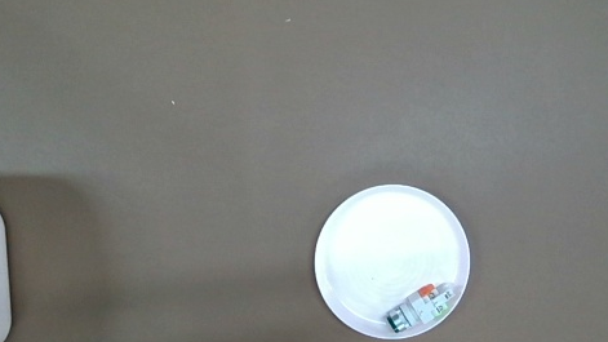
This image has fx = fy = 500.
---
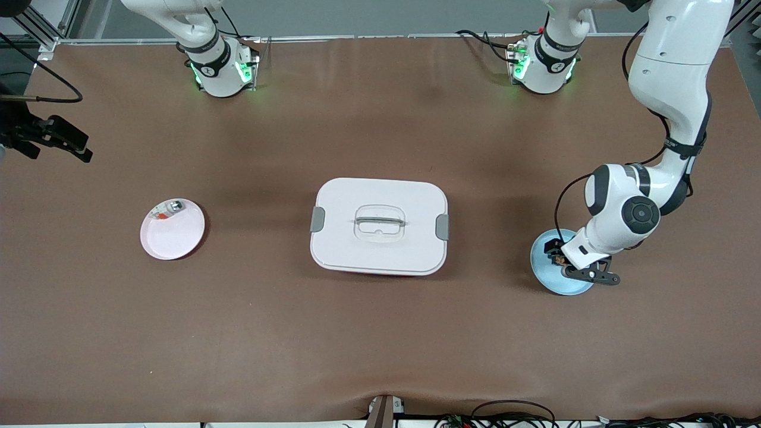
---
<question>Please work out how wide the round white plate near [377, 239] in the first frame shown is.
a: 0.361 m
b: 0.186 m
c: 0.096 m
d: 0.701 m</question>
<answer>b</answer>
